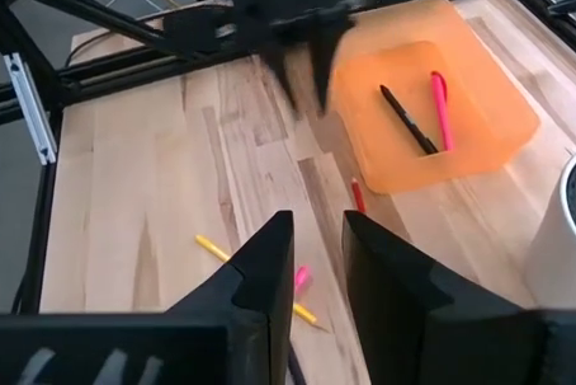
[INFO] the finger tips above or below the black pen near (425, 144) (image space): below
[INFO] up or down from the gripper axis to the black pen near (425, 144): down
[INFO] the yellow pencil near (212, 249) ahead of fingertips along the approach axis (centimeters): 29.5
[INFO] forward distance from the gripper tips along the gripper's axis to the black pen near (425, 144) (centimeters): 37.5
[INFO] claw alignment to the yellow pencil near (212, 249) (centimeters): left 9.0; down 20.3
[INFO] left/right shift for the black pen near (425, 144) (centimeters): right 16.1
